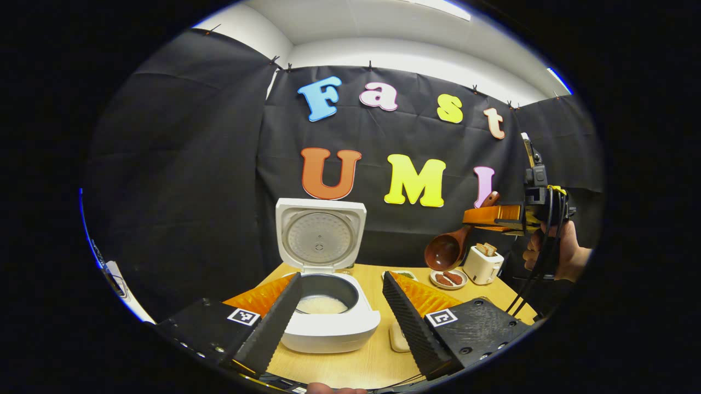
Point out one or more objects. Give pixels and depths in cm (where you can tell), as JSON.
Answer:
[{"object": "cooker", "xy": [328, 320]}, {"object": "bench", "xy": [350, 367]}, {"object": "toaster", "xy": [482, 264], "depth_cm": 57.4}]

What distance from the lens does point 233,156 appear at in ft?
2.380

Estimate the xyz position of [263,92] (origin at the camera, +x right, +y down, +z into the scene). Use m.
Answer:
(-0.527, -0.748, 0.794)

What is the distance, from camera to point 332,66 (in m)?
0.870

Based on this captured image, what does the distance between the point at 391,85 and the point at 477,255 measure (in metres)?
1.206

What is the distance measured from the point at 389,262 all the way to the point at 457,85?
4.789 ft

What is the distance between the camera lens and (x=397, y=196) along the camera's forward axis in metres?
0.931

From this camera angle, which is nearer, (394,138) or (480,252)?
(480,252)

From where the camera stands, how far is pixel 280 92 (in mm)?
878

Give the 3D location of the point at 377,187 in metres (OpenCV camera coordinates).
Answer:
(0.153, -0.066, 0.937)

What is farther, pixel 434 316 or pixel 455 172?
pixel 455 172

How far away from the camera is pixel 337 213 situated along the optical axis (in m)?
0.453

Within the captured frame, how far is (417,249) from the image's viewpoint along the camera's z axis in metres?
0.925

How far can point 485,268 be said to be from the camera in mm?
548

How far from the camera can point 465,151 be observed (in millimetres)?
850

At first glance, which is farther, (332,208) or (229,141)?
(229,141)

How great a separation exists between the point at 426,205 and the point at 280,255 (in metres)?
0.794

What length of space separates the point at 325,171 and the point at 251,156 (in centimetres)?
43.8
